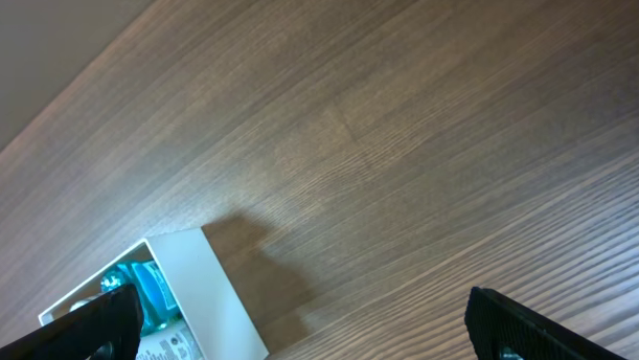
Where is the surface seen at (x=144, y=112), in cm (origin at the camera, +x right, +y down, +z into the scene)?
(-25.2, -9.7, 48.1)

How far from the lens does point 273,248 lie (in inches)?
16.79

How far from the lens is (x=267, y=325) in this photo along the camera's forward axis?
426 mm

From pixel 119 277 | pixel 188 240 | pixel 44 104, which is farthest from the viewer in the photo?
pixel 44 104

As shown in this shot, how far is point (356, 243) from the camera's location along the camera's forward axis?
0.400 meters

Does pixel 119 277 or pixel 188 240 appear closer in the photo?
pixel 119 277

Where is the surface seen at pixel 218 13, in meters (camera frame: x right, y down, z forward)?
(-0.138, -0.227, 0.454)

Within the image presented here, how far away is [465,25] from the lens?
0.375 metres

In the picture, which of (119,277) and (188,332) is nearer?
(119,277)

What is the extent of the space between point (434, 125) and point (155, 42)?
0.402 m

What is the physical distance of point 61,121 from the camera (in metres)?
0.522

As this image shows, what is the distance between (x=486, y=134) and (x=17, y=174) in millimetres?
703

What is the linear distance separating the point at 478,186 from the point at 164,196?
0.401 m

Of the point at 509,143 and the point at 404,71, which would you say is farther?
the point at 404,71

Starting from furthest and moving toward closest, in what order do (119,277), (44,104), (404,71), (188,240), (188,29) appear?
(44,104), (188,29), (188,240), (404,71), (119,277)

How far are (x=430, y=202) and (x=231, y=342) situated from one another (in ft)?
0.888

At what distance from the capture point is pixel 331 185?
0.410 metres

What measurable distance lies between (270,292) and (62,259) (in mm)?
350

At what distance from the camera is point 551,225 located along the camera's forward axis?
0.350 m

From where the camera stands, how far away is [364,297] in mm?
397

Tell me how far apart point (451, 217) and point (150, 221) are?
39.8 centimetres

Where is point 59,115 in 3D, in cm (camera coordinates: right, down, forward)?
(-41.3, -10.2, 52.4)

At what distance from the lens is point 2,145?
1.799 feet
